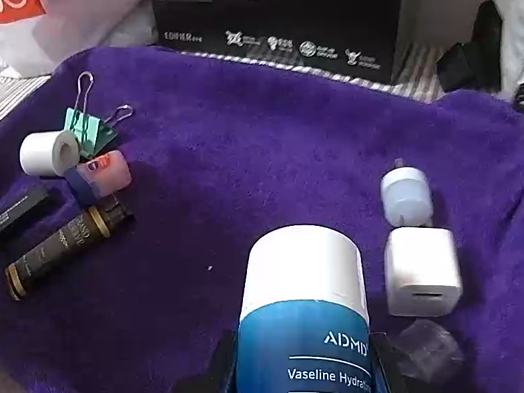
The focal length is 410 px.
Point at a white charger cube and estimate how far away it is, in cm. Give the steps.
Pixel: (422, 278)
Opposite edges: (385, 272), (459, 272)
Apparent size = 459 - 385 = 74 px
Real size: about 2.9 cm
Depth = focal length * real size / apparent size = 410 * 2.9 / 74 = 16.1 cm
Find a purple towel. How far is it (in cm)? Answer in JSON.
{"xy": [233, 151], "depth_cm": 23.3}
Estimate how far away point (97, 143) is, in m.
0.233
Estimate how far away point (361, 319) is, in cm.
10.5
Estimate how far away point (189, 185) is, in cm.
21.8
